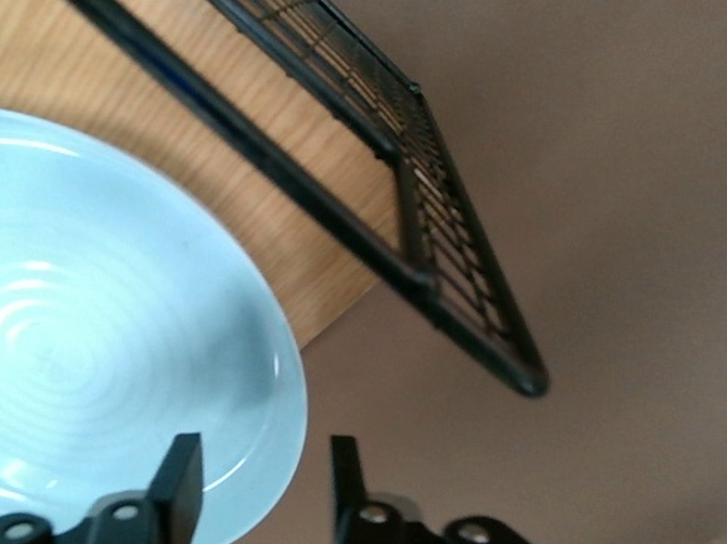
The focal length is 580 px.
Work out how much the end effector should move sideways and vertically to point at the plate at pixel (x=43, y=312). (Unit: cm) A rough figure will do. Leave out the unit. Use signs: + is right and down.
Answer:
[-8, -4]
Is the plate still farther away than 2.2 cm along the line the tool tip is pointing?
Answer:
yes
